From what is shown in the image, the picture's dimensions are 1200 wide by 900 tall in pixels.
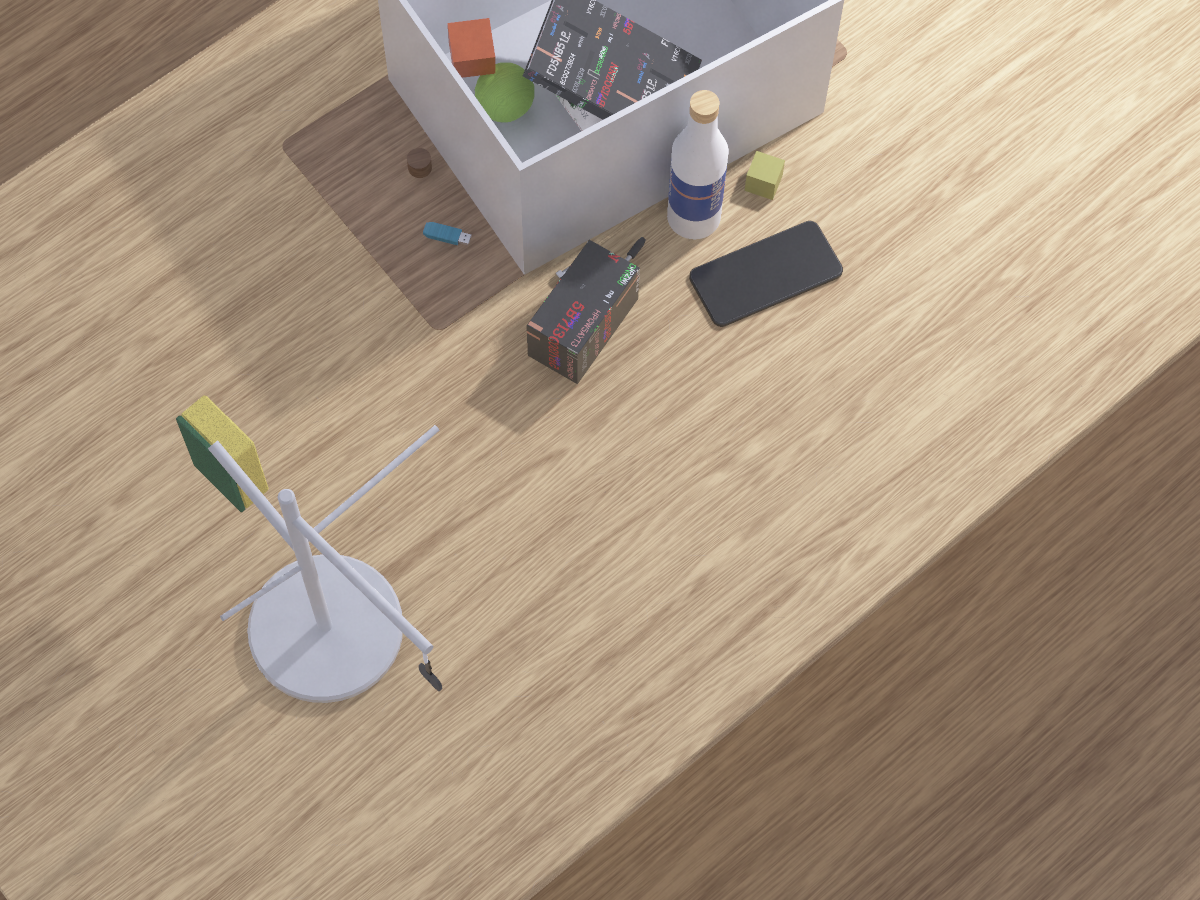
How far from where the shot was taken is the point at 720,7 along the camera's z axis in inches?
103.36

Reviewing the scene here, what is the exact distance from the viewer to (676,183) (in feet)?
7.930

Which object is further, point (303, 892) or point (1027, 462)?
point (1027, 462)

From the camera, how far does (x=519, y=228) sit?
239.9 cm

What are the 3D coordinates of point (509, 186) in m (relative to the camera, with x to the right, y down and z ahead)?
(-0.094, -0.275, 2.348)

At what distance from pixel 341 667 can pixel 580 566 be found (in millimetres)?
269

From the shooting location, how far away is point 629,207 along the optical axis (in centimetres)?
249.1

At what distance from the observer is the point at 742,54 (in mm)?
2345

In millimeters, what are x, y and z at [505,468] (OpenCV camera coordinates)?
(-100, 20, 2388)

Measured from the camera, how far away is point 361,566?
2326mm

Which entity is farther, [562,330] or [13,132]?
[13,132]

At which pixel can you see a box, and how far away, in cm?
[583,311], 238.4 cm

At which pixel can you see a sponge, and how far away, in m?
[219,428], 2.143 m

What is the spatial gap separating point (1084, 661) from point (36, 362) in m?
1.436

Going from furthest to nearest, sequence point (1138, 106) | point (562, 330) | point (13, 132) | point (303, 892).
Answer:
point (13, 132) → point (1138, 106) → point (562, 330) → point (303, 892)

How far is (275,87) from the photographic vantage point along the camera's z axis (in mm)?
2580

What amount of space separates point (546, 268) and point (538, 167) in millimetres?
209

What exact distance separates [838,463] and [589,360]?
0.288 meters

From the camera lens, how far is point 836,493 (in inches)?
93.71
